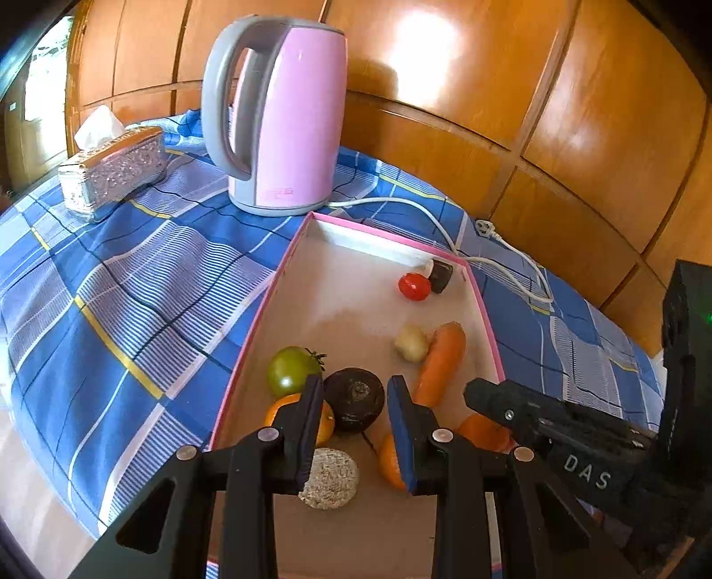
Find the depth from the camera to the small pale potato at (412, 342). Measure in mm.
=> 207 millimetres
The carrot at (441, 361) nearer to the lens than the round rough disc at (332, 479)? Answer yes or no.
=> No
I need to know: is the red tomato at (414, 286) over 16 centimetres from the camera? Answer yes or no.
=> Yes
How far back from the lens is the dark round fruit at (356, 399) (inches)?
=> 6.2 inches
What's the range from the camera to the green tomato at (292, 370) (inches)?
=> 5.9 inches
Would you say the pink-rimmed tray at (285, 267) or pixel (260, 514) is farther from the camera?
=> The pink-rimmed tray at (285, 267)
